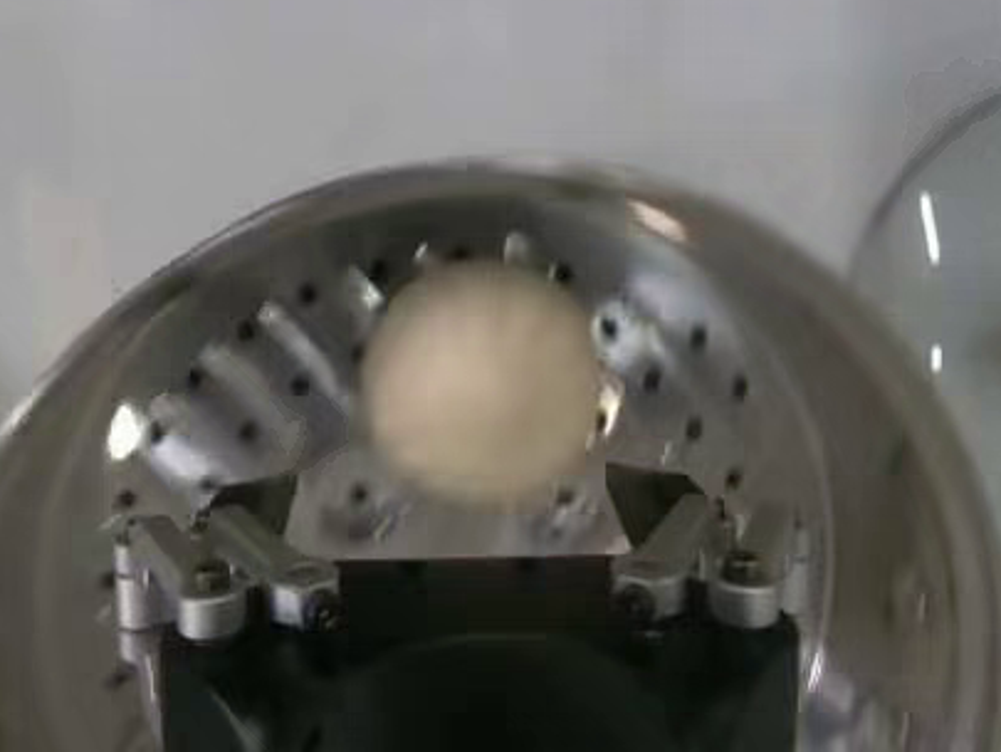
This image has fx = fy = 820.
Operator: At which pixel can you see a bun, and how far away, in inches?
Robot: [480, 384], 9.3 inches
